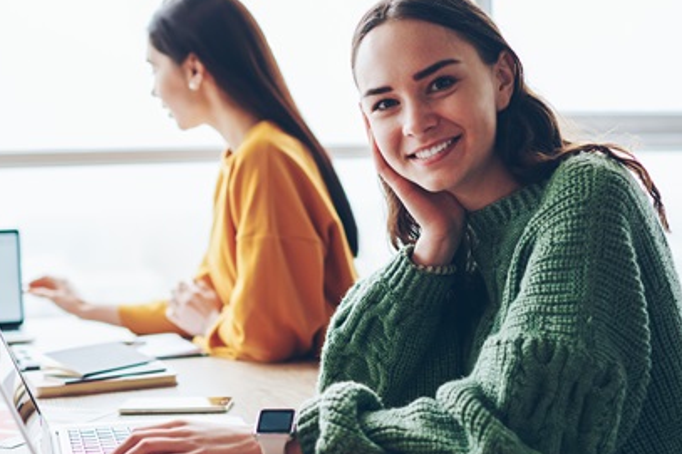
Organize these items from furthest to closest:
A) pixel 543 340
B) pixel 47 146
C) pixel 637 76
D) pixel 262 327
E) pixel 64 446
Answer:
pixel 637 76
pixel 47 146
pixel 262 327
pixel 64 446
pixel 543 340

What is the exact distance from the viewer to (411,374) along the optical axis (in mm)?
1347

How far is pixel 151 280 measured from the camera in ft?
9.21

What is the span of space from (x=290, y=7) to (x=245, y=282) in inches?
47.7

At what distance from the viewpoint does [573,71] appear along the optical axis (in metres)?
3.13

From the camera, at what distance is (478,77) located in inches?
52.8

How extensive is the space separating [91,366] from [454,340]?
66cm

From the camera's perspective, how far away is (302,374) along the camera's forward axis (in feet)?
5.93

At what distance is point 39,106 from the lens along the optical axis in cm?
274

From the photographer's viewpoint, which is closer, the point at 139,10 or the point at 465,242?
the point at 465,242

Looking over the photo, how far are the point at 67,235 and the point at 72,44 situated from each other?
0.49m

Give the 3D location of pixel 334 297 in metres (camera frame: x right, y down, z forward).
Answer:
(-0.01, 0.14, 2.05)

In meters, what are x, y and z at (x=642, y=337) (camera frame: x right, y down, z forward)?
(0.31, 0.11, 1.07)

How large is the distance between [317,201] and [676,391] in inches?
38.9

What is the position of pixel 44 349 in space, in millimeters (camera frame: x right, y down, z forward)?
(-565, 233, 2017)

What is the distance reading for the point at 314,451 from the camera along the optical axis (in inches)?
43.2

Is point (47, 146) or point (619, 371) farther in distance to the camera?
point (47, 146)

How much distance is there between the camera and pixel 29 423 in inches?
43.0

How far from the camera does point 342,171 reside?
9.71ft

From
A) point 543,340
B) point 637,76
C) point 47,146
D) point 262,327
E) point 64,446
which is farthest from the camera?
point 637,76

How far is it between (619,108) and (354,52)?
6.39ft

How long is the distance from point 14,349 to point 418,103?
3.58 feet

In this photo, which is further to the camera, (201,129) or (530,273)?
(201,129)
